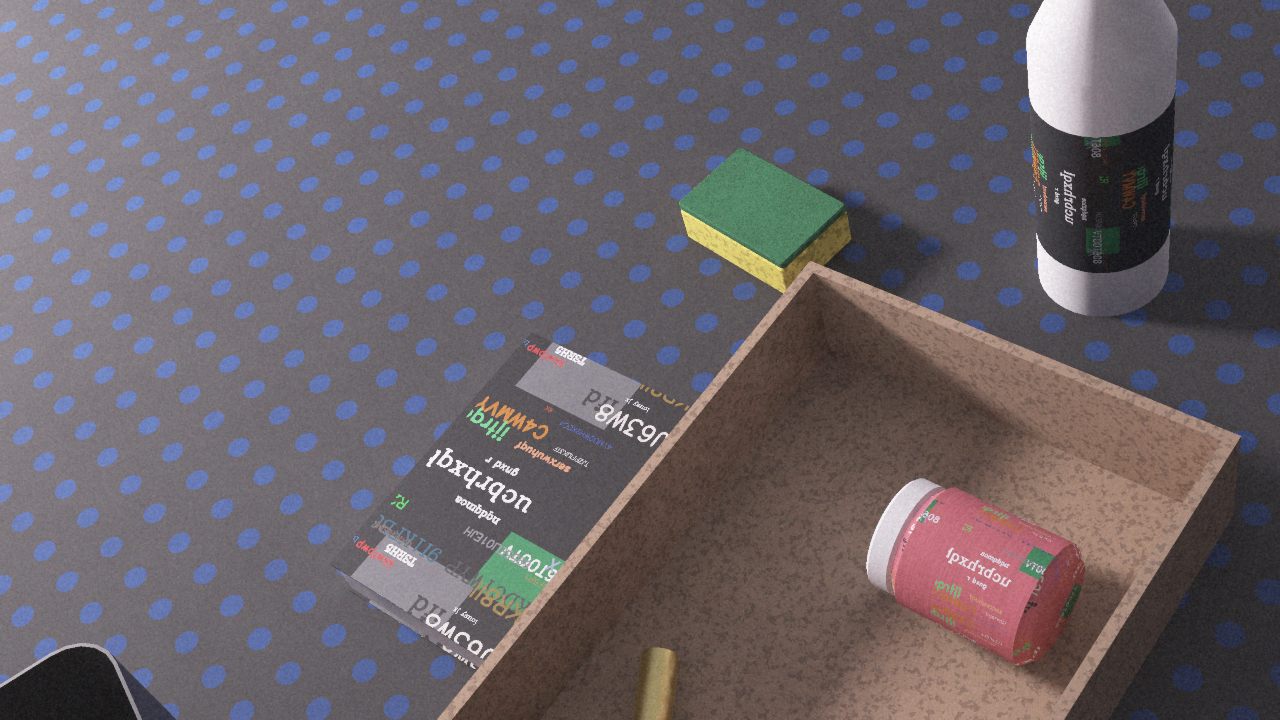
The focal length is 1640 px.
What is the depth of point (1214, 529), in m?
0.851
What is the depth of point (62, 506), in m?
1.065
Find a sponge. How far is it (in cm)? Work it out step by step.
Location: (764, 219)
Edge pixels: (702, 181), (830, 258)
Size in pixels = √((830 − 702)² + (258 − 181)²) = 149 px
True size ≈ 10.0 cm
Depth = focal length × true size / size in pixels = 1640 × 10.0 / 149 = 110.1 cm
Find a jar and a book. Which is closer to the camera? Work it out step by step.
Jar: at (976, 570), depth ≈ 81.3 cm
Book: at (505, 497), depth ≈ 95.1 cm
Comparison: 81.3 < 95.1
Closer: jar
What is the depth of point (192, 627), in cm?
98.3
